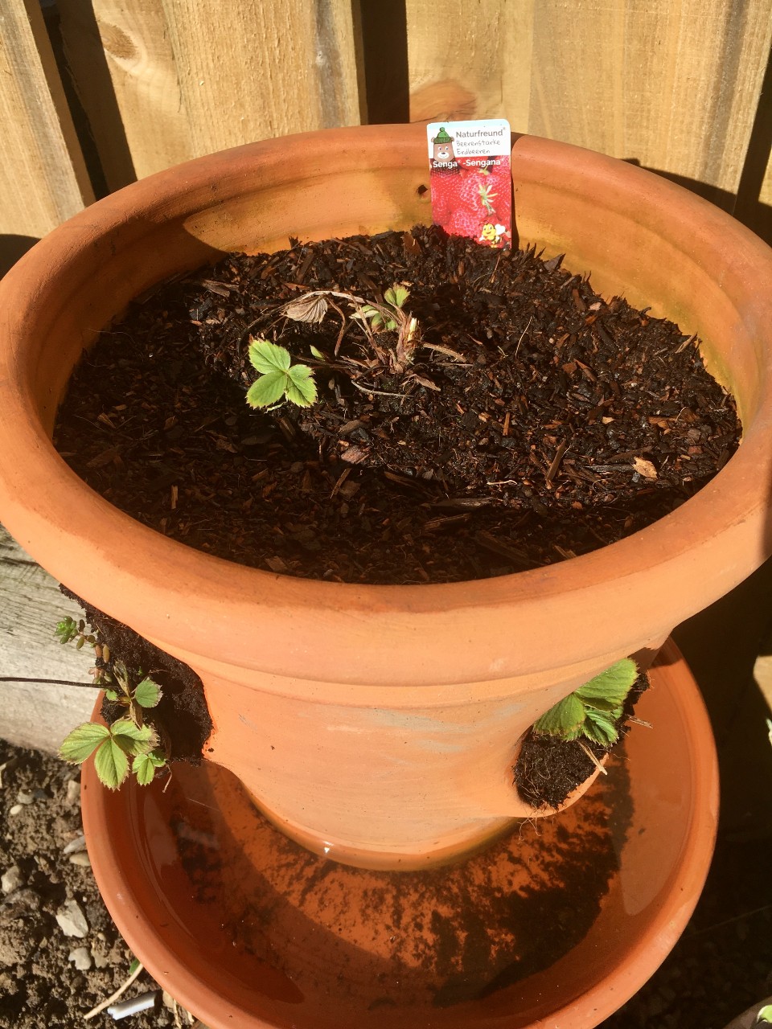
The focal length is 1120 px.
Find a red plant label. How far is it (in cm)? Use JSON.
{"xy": [471, 179], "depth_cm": 66.8}
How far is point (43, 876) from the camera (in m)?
0.849
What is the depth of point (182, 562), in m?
0.486
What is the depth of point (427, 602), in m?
0.470
